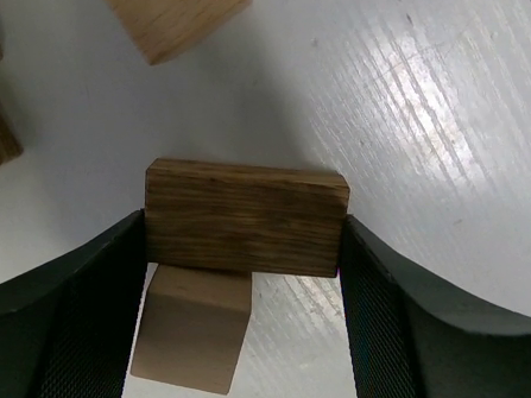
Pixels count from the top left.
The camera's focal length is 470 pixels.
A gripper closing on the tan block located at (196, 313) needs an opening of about 1.1in.
